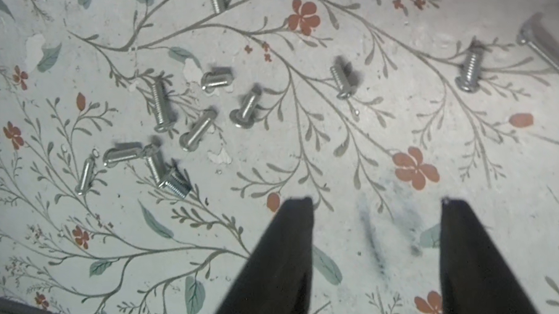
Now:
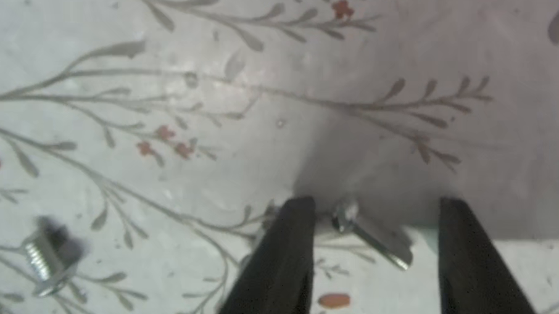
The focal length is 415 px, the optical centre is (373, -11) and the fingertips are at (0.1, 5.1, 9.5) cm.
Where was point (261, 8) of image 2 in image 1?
out of view
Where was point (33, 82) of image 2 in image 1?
out of view
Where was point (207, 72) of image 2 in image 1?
out of view
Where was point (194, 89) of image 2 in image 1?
out of view
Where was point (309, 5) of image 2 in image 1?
out of view
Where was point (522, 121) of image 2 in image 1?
out of view
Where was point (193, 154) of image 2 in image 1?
[425, 5]
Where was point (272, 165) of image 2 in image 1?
[473, 9]
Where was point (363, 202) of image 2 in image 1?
[536, 30]
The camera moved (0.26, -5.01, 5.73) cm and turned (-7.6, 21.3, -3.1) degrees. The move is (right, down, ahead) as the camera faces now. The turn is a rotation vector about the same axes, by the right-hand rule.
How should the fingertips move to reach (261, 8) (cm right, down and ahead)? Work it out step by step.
Same point in image 1: out of view, so can't triangulate
Depth ≈ 8.2 cm
Right of the camera = (x - centre x) × depth / focal length = (261 - 373) × 8.2 / 415 = -2.2 cm
Down from the camera = (y - centre y) × depth / focal length = (8 - (-11)) × 8.2 / 415 = 0.4 cm
From the fingertips = (right, down, depth) - fingertips = (-2.2, 0.4, 8.2) - (0.1, 5.1, 9.5) = (-2.3, -4.7, -1.3) cm
Between the fingers? no
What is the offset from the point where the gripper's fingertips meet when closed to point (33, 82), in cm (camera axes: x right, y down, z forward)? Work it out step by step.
Same point in image 1: out of view, so can't triangulate
Depth ≈ 8.9 cm
Right of the camera = (x - centre x) × depth / focal length = (33 - 373) × 8.9 / 415 = -7.3 cm
Down from the camera = (y - centre y) × depth / focal length = (82 - (-11)) × 8.9 / 415 = 2.0 cm
From the fingertips = (right, down, depth) - fingertips = (-7.3, 2.0, 8.9) - (0.1, 5.1, 9.5) = (-7.4, -3.1, -0.6) cm
Between the fingers? no
